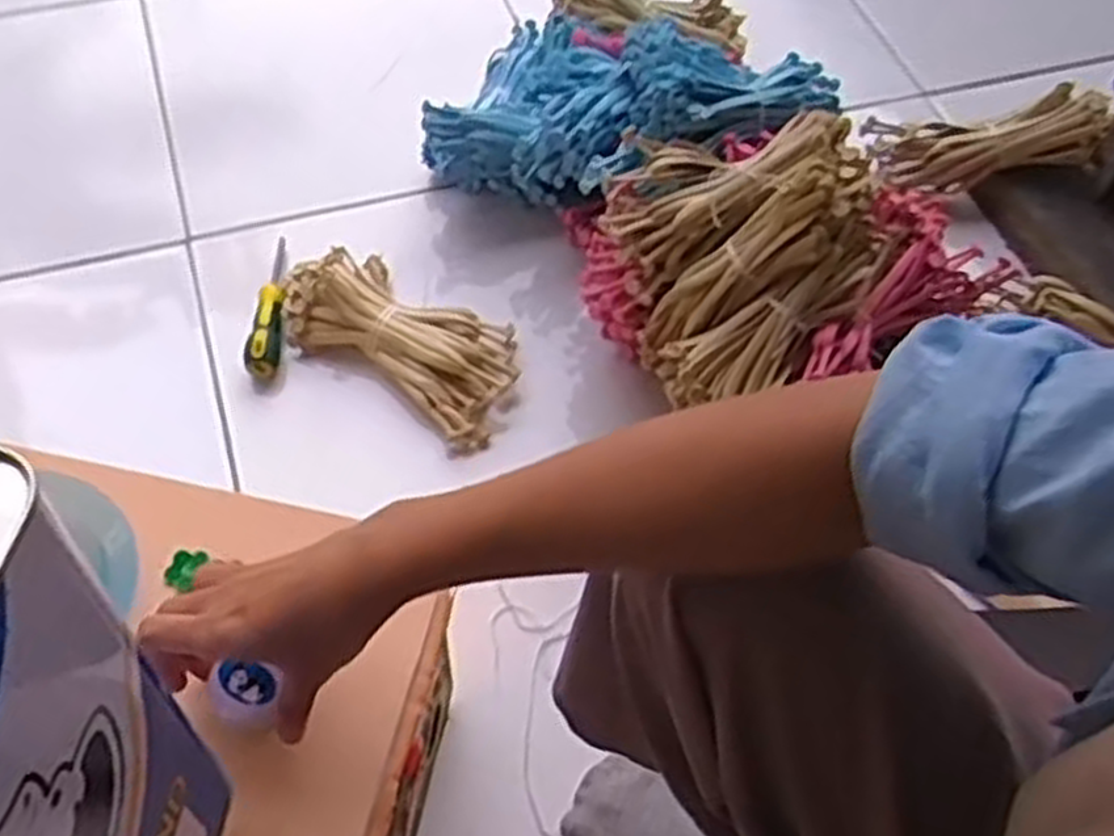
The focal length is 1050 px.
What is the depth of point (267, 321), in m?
0.928
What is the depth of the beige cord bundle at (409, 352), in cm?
92.0
